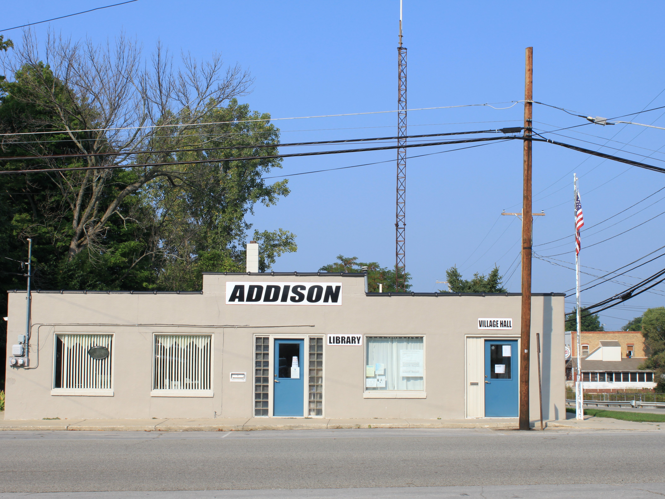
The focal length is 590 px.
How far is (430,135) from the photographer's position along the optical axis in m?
16.1

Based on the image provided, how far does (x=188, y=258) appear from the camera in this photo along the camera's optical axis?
3875 cm

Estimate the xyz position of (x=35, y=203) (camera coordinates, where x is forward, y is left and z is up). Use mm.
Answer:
(34020, 17045, 2649)

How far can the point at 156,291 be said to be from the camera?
17.7 meters

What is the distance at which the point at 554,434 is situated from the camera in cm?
1441

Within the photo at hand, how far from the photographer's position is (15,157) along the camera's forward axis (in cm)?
1756

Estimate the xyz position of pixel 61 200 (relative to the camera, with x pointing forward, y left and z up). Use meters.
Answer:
(33.42, 15.26, 2.76)

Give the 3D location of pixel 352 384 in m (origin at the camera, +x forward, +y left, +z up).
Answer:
(17.00, -0.56, -3.86)

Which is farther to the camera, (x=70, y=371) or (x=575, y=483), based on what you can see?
(x=70, y=371)

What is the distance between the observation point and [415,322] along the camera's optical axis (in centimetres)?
1726

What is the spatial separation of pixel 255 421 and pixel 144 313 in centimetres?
452

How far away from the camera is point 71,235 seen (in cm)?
3242

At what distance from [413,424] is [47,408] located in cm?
1035

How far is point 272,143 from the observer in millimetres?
45264

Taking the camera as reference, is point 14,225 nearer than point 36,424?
No

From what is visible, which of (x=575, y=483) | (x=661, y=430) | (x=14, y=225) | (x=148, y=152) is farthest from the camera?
(x=14, y=225)

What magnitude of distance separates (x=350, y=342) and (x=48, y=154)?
2303 cm

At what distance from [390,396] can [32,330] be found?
10512 mm

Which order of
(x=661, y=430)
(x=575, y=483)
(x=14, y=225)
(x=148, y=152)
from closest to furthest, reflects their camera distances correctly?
(x=575, y=483), (x=661, y=430), (x=148, y=152), (x=14, y=225)

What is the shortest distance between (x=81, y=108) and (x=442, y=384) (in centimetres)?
2283

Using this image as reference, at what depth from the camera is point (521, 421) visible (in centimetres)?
1552

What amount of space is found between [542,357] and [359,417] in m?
5.57
